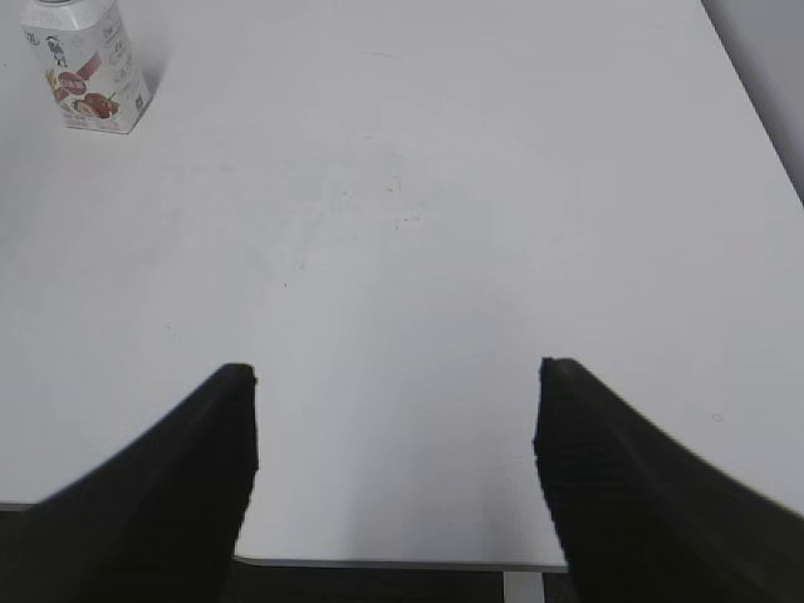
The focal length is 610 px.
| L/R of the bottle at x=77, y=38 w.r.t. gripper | Left. |
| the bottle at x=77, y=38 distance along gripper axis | 35.5 cm. |
